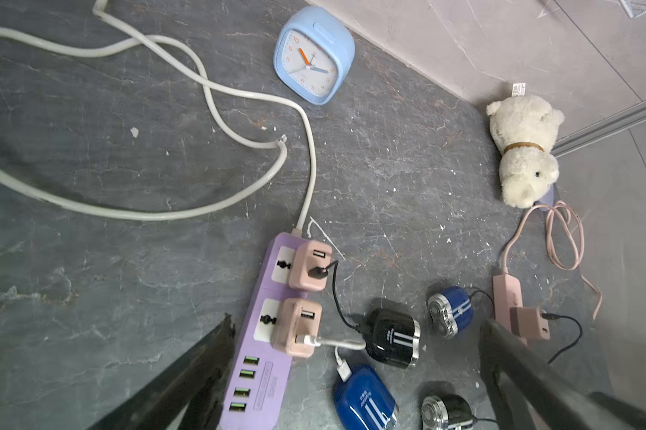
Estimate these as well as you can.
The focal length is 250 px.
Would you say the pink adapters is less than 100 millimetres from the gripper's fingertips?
No
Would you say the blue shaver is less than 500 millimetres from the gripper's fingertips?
Yes
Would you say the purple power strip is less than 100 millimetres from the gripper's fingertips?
No
